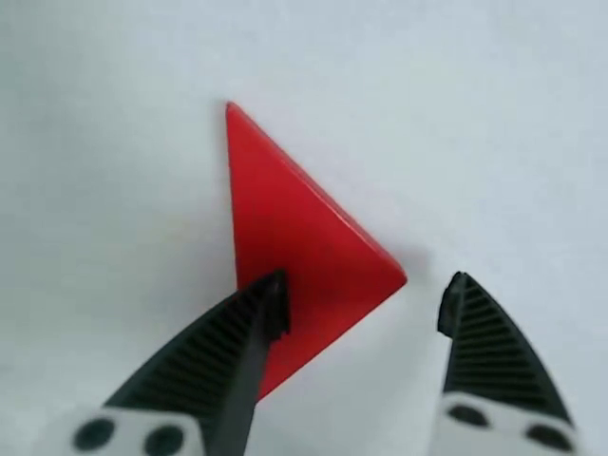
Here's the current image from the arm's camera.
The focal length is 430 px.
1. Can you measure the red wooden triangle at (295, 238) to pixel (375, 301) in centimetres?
3.2 centimeters.
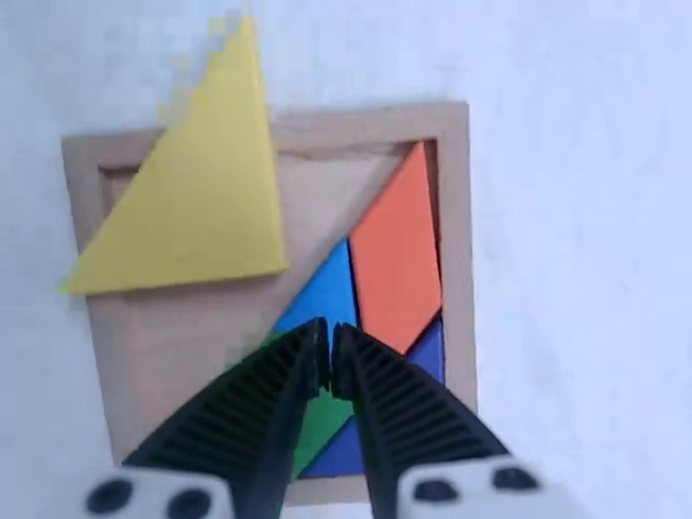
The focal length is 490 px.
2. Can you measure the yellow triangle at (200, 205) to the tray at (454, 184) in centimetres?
7.5 centimeters.
